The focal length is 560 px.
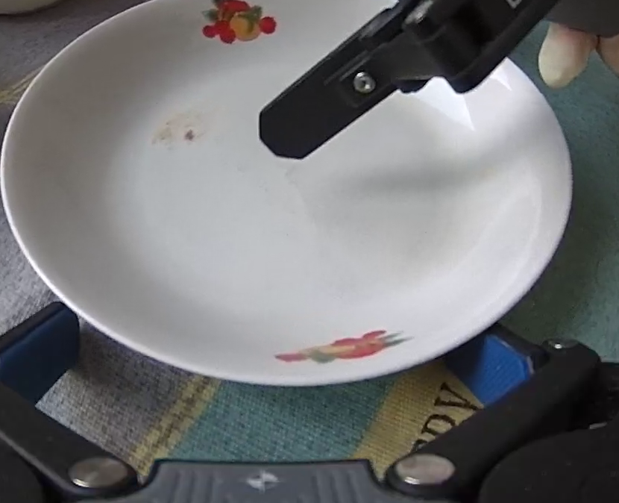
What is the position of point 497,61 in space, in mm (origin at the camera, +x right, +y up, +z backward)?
(40, 38, -107)

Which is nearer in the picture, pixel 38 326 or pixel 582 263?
pixel 38 326

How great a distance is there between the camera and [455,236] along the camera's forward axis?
17.5 centimetres

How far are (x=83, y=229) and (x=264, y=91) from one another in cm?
10.0

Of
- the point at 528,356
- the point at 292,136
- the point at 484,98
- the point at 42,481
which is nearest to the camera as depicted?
the point at 42,481

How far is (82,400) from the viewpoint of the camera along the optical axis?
0.456ft

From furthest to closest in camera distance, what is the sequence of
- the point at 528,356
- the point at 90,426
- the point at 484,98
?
the point at 484,98 > the point at 90,426 > the point at 528,356

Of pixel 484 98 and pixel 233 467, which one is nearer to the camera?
pixel 233 467

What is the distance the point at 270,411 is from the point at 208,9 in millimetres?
169

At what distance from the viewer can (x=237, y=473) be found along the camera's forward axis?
0.208ft

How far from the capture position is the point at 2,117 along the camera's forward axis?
0.682ft

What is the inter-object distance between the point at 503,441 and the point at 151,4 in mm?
209

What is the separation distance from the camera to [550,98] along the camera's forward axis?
0.241m

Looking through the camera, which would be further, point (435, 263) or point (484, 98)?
point (484, 98)

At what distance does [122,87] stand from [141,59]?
0.017m

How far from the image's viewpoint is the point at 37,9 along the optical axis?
26.1cm

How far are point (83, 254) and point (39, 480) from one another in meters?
0.091

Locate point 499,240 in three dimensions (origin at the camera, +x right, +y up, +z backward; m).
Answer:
(0.056, 0.002, -0.159)

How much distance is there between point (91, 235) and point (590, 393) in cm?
13.4

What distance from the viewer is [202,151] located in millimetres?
196

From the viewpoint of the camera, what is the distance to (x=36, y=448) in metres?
0.066

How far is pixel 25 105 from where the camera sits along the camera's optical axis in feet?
0.534

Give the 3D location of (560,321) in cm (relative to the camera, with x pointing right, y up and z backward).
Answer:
(8.0, -2.4, -16.5)
